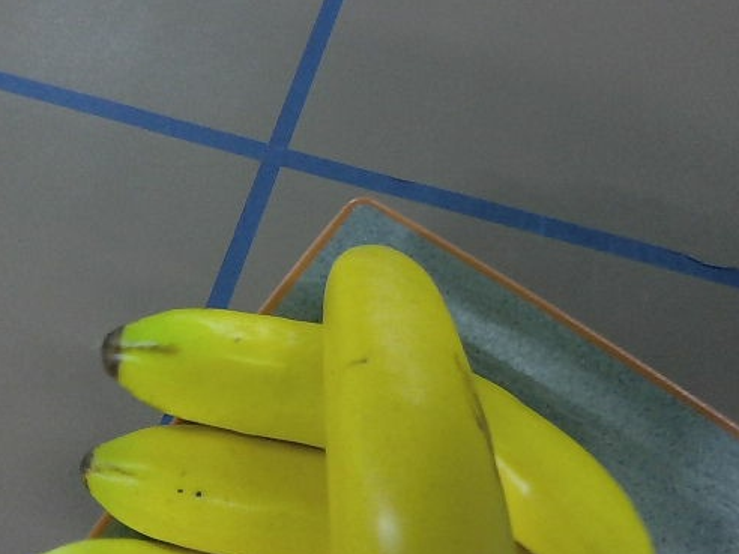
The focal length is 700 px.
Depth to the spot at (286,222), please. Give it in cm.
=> 34.5 cm
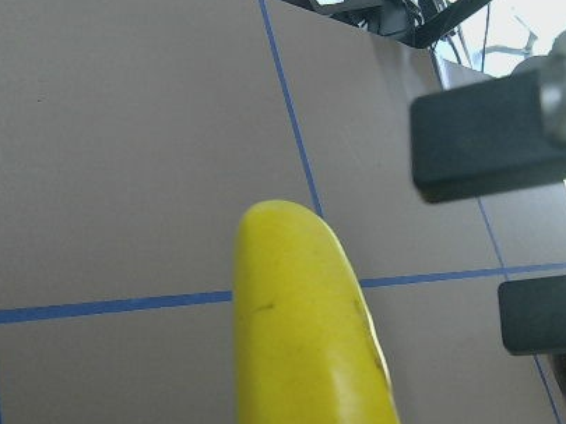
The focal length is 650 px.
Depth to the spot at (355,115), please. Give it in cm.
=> 89.6 cm
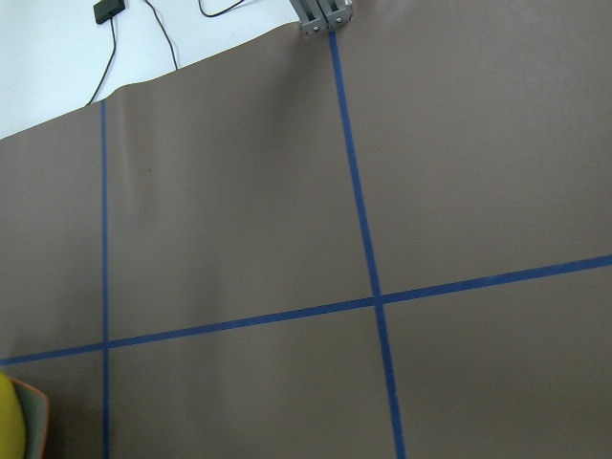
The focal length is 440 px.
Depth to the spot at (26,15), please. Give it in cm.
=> 105.7 cm
